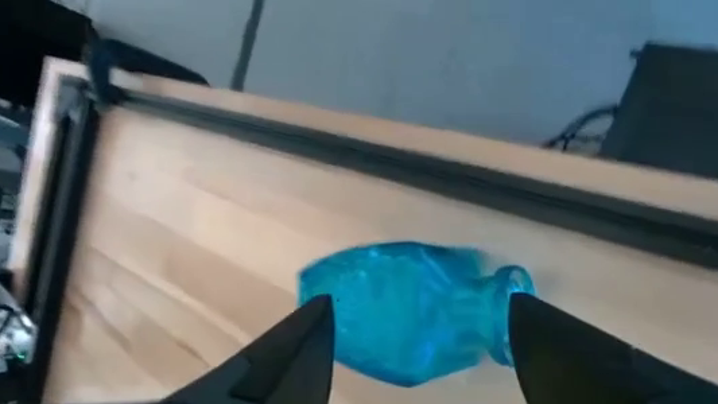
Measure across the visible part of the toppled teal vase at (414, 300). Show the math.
Physical span ~ 6.9 cm
Edges: (405, 385), (421, 242)
Span in pixels = sqrt((421 - 405)**2 + (385 - 242)**2) = 144 px
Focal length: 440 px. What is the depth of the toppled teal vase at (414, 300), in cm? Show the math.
Depth = focal length * physical span / span in pixels = 440 * 6.9 / 144 = 21.1 cm
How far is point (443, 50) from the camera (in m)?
1.221
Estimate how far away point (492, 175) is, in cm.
23.8
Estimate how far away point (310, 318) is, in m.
0.087
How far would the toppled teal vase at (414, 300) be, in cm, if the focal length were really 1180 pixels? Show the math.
Depth = focal length * physical span / span in pixels = 1180 * 6.9 / 144 = 56.5 cm
